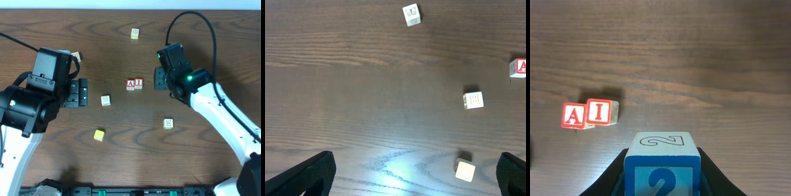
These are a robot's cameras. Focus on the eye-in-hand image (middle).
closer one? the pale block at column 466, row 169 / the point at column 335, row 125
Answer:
pale block at column 466, row 169
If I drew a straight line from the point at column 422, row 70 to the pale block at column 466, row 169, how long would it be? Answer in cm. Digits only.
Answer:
21
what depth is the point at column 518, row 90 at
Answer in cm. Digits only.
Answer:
33
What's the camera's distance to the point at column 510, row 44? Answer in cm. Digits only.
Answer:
34
